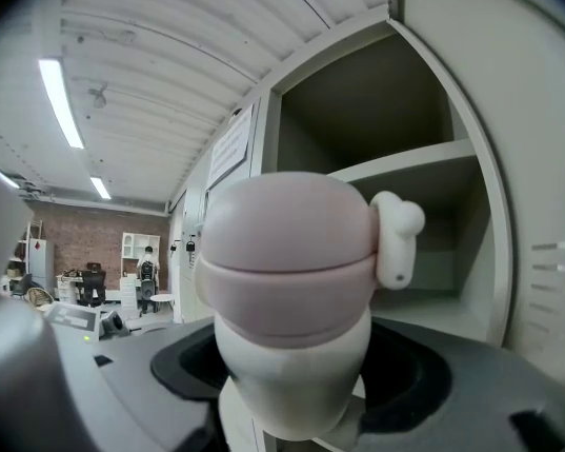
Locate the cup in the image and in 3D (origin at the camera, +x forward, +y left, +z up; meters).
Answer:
[290,291], at (0.048, -0.003, -0.021)

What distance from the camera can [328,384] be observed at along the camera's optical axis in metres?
0.05

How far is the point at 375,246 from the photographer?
0.189ft

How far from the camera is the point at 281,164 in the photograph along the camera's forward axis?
26.1 cm

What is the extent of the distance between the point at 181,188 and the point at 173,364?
151.90 inches

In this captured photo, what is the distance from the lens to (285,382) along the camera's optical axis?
52 millimetres

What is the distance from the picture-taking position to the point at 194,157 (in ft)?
7.29

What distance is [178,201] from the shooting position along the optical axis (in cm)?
360.4

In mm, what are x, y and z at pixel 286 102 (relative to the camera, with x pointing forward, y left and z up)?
(286, -5, 254)

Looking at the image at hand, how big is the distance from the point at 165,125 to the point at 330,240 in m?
2.35

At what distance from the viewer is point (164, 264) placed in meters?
3.90

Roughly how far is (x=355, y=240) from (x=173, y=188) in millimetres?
4069

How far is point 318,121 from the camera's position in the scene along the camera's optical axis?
0.32 m

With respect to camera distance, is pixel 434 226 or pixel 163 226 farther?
pixel 163 226

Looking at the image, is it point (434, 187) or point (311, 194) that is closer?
point (311, 194)

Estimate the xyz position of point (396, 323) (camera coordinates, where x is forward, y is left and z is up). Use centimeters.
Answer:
(6.9, -6.6, -5.6)

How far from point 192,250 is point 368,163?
0.41 m

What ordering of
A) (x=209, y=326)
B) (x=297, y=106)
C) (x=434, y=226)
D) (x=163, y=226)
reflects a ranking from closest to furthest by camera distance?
(x=209, y=326), (x=297, y=106), (x=434, y=226), (x=163, y=226)
